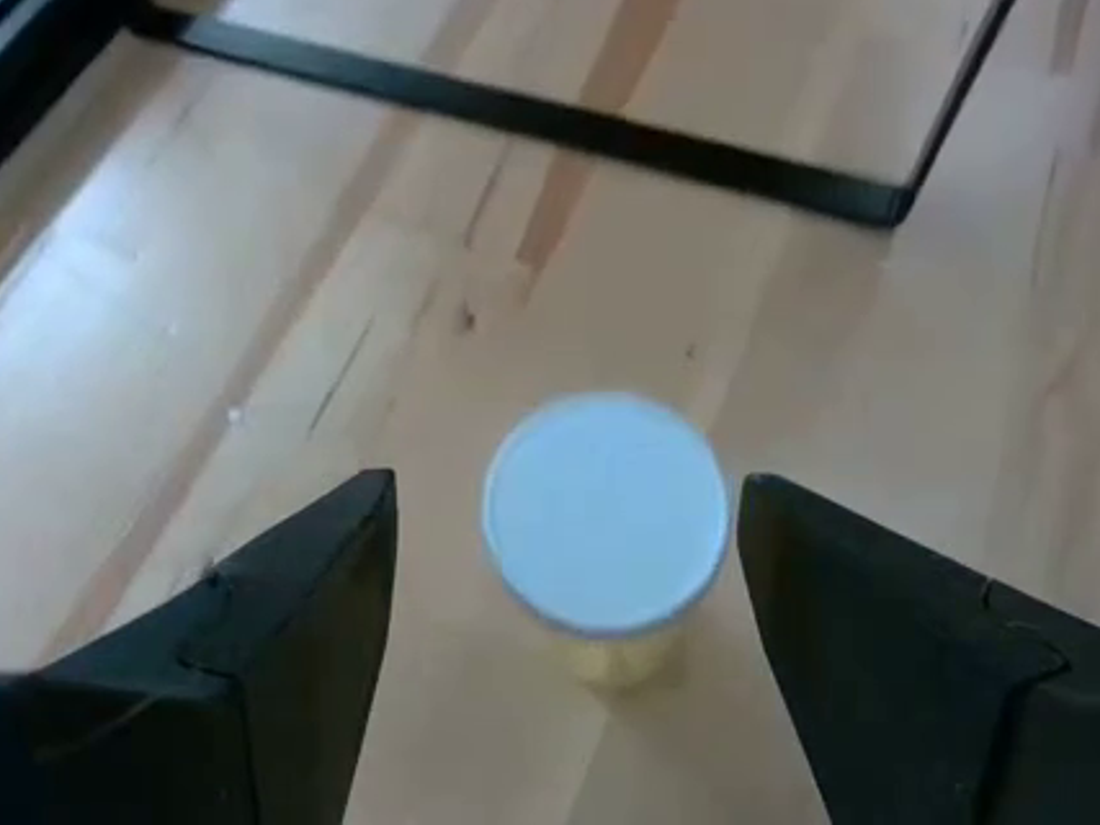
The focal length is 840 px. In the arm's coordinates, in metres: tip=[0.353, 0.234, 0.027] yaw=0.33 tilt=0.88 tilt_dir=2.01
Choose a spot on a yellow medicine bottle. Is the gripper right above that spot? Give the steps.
Yellow medicine bottle: at (606, 529)
Going straight down, the gripper lands at: (585, 513)
Error right in the picture ≈ 0.003 m
Error up in the picture ≈ -0.010 m
Picture right, in the arm's axes = (cos(yaw), sin(yaw)) = (cos(0.33), sin(0.33)) = (0.946, 0.324)
Picture up, in the arm's axes = (-sin(yaw), cos(yaw)) = (-0.324, 0.946)
Move = error right × picture right + error up × picture up = 0.003 × (0.946, 0.324) + (-0.010) × (-0.324, 0.946) = (0.006, -0.008) m
Goal = tip + move = (0.353, 0.234) + (0.006, -0.008) = (0.359, 0.226) m
Length of the move = √(0.006² + (-0.008)²) = 0.010 m
Lined up (within 0.02 m)? 0.010 < 0.02, so yes
